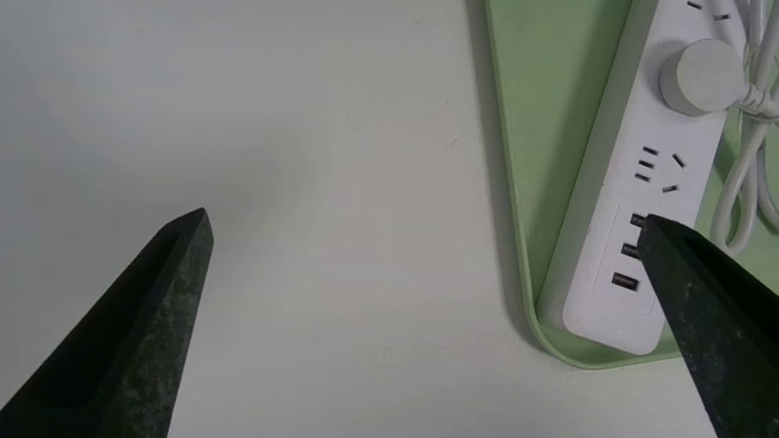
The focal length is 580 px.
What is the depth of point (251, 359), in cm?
27.1
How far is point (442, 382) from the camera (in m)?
0.279
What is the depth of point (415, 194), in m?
0.281
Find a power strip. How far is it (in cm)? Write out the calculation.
Location: (648, 160)
Edge pixels: (600, 107), (718, 143)
Apparent size = sqrt((718 - 600)^2 + (143 - 107)^2) = 123 px
Real size ≈ 5.5 cm
Distance from the camera = focal length * real size / apparent size = 580 * 5.5 / 123 = 25.9 cm
